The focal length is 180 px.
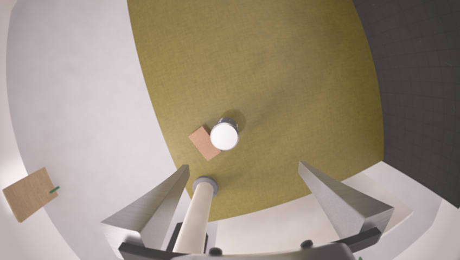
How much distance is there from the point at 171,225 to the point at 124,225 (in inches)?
83.57

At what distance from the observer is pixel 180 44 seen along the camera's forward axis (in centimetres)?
50.0

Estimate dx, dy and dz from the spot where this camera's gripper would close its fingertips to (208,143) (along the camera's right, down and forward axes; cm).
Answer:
(-8.0, 0.7, 38.0)

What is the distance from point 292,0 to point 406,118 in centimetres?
56.8

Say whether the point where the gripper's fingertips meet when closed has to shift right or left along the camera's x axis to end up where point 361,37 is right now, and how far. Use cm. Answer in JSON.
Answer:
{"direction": "right", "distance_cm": 48.5}

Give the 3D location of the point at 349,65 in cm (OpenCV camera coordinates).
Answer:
(42.7, -23.0, 49.5)

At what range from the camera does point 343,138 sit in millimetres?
551

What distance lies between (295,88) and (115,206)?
236.4 centimetres

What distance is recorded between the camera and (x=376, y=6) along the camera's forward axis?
1.114 feet

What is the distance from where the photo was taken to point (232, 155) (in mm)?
573

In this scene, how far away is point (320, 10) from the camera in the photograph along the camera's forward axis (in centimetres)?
45.7

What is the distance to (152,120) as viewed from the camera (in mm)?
1519

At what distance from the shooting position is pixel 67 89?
57.72 inches

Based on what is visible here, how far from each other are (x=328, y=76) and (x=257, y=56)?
0.25 m

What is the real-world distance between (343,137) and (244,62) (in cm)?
43.9

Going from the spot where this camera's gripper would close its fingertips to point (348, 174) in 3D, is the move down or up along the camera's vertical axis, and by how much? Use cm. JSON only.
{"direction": "down", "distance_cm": 14.5}

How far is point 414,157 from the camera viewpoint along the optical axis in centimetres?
37.3

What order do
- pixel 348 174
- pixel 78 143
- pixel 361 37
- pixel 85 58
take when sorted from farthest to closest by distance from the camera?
pixel 78 143, pixel 85 58, pixel 348 174, pixel 361 37

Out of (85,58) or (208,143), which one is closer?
(208,143)

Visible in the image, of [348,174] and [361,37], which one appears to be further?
[348,174]

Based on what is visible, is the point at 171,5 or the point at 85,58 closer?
the point at 171,5

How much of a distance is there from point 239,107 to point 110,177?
193.9cm

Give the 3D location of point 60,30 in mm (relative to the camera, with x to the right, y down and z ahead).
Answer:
(-2302, -1355, 1291)

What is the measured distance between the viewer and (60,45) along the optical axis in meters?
1.34

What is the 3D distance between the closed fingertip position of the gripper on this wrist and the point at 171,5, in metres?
0.59

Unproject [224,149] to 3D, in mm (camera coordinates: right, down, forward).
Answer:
(-16, 51, 454)

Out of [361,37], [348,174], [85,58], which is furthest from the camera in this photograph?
[85,58]
